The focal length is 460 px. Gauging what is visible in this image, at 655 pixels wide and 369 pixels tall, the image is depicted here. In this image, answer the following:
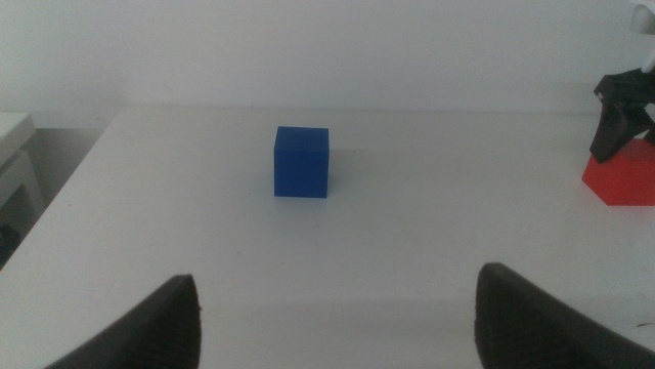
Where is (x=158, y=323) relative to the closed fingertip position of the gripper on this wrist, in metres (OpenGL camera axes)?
(-0.038, 0.003, 0.026)

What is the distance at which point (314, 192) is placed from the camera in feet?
1.433

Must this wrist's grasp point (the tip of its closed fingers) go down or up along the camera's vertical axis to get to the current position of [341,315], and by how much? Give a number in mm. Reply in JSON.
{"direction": "down", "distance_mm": 58}

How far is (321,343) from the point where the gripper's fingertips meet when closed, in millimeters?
189

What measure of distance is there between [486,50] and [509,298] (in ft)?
1.834

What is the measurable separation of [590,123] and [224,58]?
1.635ft

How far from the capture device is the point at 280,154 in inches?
16.16

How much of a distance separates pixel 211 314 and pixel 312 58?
0.373 meters

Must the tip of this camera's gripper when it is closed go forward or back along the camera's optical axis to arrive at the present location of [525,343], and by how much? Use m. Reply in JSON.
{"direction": "back", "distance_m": 0.027}

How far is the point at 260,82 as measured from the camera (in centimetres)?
59.8

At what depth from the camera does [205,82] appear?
59.4cm

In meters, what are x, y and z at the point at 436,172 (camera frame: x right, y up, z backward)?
(0.117, 0.013, -0.497)

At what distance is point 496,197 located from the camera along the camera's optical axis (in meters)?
0.459

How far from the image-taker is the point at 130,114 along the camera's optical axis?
0.596m

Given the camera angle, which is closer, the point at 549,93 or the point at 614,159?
the point at 614,159

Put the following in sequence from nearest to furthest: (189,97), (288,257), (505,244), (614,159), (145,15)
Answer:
(288,257) < (505,244) < (614,159) < (145,15) < (189,97)

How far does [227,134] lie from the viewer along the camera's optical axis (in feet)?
1.815

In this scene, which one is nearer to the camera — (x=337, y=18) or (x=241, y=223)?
(x=241, y=223)

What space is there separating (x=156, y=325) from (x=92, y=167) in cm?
43.3

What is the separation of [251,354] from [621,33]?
0.598 metres

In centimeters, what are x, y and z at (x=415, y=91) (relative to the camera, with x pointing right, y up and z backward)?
(11.7, 12.4, -61.8)

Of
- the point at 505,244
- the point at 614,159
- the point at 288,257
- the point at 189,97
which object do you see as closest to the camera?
the point at 288,257

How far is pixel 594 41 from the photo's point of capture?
59.6cm

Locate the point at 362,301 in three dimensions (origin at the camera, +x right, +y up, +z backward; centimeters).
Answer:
(2.5, -8.3, -32.9)

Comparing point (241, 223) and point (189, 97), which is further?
point (189, 97)

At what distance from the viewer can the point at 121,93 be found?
0.597 metres

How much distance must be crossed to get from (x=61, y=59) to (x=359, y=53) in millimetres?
367
